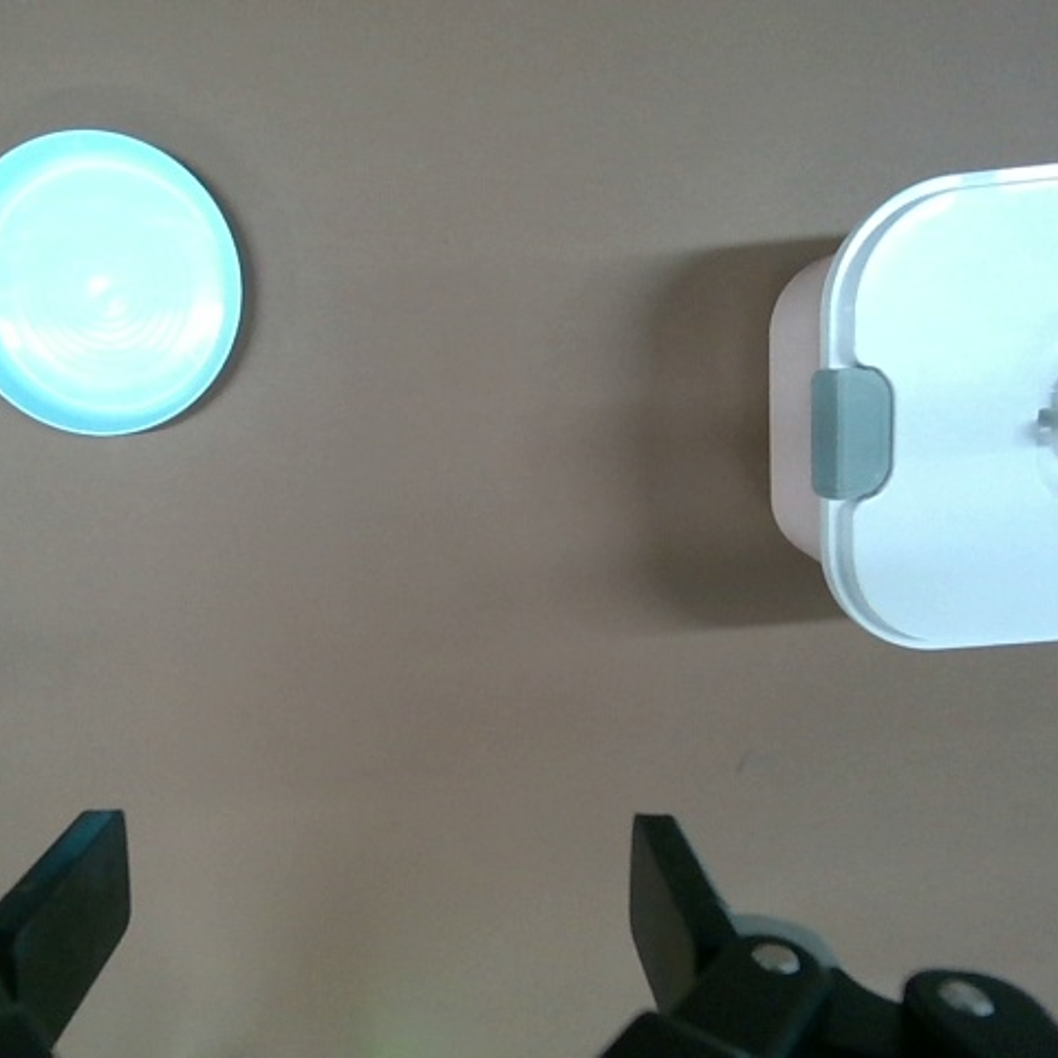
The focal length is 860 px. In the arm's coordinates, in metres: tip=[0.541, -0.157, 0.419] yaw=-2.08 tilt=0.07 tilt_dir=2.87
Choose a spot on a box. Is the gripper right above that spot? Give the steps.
Box: pixel (955, 419)
Spot straight below the gripper: (406, 530)
Gap right in the picture ≈ 0.276 m
Gap up in the picture ≈ 0.073 m
Picture right, in the arm's axes = (cos(yaw), sin(yaw)) = (cos(-2.08), sin(-2.08)) = (-0.487, -0.873)
Picture up, in the arm's axes = (-sin(yaw), cos(yaw)) = (0.873, -0.487)
Move = gap right × picture right + gap up × picture up = 0.276 × (-0.487, -0.873) + 0.073 × (0.873, -0.487) = (-0.071, -0.276) m
Target = tip + move = (0.541, -0.157) + (-0.071, -0.276) = (0.470, -0.433) m
Length of the move = √((-0.071)² + (-0.276)²) = 0.285 m
Lined up (within 0.02 m)? 0.285 ≥ 0.02, so no
